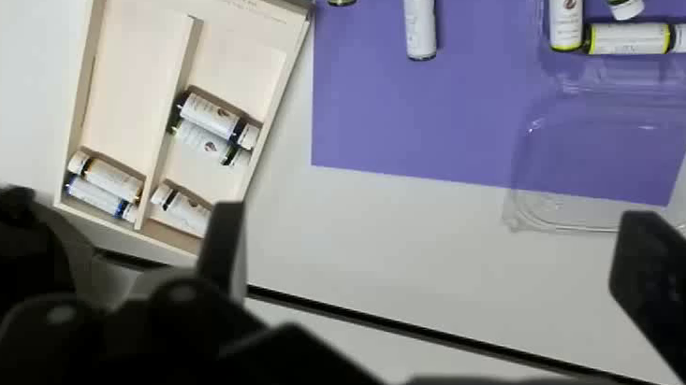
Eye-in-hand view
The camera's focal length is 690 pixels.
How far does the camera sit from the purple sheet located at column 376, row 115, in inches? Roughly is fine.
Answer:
24 inches
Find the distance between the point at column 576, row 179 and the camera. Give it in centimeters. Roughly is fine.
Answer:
63 centimeters
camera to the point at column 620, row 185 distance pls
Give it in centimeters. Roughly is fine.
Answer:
63 centimeters
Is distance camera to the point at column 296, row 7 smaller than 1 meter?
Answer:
Yes
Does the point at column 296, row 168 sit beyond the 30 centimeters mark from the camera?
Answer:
Yes
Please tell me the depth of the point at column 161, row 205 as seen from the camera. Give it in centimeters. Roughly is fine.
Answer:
68 centimeters
